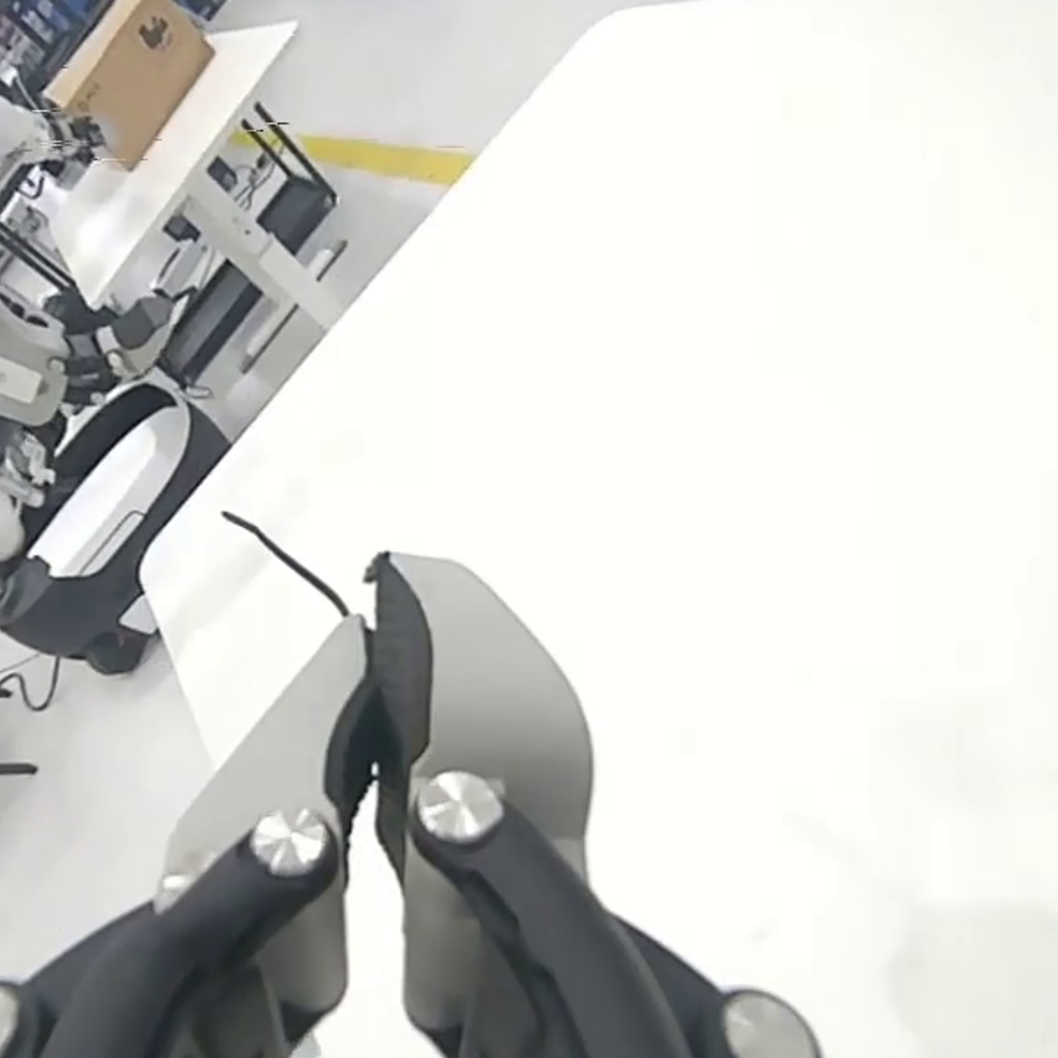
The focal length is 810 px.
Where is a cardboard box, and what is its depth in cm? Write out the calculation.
Location: (141, 53)
Edge pixels: (97, 119), (177, 4)
Size in pixels = sqrt((177 - 97)**2 + (119 - 4)**2) = 140 px
Physical size ~ 29.2 cm
Depth = focal length * physical size / size in pixels = 810 * 29.2 / 140 = 168.9 cm
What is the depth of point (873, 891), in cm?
25.9
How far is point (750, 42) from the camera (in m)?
0.48
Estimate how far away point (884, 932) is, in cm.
25.2
